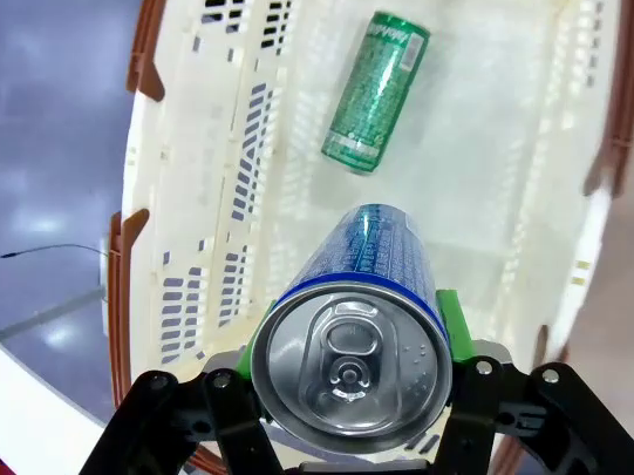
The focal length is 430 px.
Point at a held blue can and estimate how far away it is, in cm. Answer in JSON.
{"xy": [367, 300], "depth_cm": 10.8}
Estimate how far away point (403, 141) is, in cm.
37.3
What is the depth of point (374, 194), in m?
0.386
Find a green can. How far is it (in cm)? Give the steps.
Location: (375, 90)
Edge pixels: (344, 165), (404, 18)
Span in the image = √((404 - 344)² + (165 - 18)²) = 159 px
Physical span ≈ 12.8 cm
Depth = focal length · physical span / span in the image = 430 · 12.8 / 159 = 34.6 cm
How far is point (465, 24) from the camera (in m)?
0.346
